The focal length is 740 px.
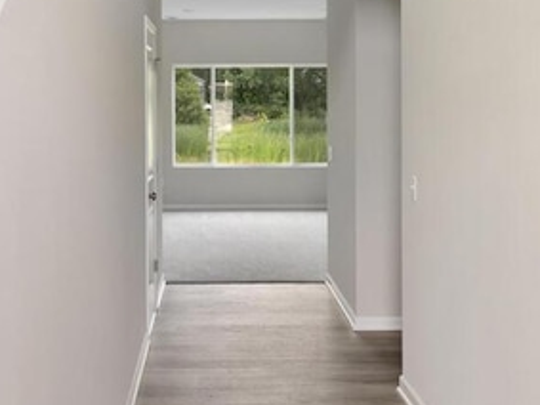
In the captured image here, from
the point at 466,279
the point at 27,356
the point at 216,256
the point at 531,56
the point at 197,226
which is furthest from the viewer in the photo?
the point at 197,226

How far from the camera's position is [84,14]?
2114mm

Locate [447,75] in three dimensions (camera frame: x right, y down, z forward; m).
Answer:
(0.67, -0.49, 2.85)

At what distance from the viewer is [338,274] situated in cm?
543

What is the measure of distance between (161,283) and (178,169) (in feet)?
17.7

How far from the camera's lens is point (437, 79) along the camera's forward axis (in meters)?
2.96

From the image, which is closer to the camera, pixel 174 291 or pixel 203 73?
pixel 174 291

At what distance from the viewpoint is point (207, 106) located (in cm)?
1074

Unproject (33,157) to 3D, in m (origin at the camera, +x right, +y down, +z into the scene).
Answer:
(-0.50, -0.09, 1.51)

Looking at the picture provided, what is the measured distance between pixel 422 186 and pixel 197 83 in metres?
7.83

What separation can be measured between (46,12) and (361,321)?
3.47 metres

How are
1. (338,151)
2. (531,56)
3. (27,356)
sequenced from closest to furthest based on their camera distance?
(27,356) < (531,56) < (338,151)

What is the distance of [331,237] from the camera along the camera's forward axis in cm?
573

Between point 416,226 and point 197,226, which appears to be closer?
point 416,226

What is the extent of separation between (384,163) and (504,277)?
2.38 metres

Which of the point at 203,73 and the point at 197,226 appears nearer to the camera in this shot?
the point at 197,226

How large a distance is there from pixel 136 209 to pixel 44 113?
2.09 metres

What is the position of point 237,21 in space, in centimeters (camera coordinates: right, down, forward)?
(-47, -259, 1043)

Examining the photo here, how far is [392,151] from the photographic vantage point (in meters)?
4.67

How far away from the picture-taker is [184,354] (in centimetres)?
417

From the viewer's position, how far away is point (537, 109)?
82.0 inches

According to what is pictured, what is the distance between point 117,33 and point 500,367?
1.83 metres

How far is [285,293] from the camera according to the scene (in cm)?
569
